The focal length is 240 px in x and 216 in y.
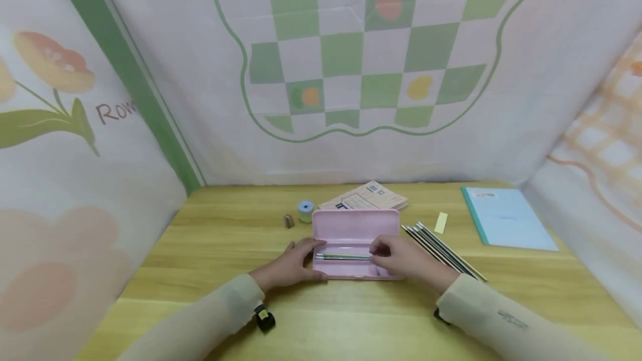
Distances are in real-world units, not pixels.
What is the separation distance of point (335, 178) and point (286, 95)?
0.343 m

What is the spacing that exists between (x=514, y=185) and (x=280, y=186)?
69.5 centimetres

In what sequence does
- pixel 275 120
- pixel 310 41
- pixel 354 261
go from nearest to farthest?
pixel 310 41 → pixel 354 261 → pixel 275 120

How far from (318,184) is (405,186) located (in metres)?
0.277

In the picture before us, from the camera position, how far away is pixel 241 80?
540mm

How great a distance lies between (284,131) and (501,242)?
59.8 cm

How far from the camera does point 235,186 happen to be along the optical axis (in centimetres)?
82.5

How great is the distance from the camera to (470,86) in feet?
1.712

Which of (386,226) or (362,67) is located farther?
(386,226)

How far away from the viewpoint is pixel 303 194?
78.4 cm

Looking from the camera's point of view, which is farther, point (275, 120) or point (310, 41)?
point (275, 120)

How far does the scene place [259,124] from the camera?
617mm

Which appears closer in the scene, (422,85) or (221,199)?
(422,85)

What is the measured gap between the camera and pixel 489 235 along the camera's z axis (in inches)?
22.43

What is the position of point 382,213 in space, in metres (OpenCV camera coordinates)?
(0.176, 0.088, 0.574)

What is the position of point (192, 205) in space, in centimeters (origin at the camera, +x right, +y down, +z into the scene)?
(-36.7, 8.9, 75.4)

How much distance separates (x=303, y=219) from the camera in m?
0.657

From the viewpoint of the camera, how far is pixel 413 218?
0.636 meters

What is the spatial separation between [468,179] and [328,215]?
457 mm

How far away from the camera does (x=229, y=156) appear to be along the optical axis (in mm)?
692

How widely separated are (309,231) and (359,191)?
0.700 feet

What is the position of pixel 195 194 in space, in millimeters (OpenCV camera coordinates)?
(-377, 54, 794)

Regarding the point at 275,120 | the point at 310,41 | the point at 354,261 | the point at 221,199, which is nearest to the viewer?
the point at 310,41
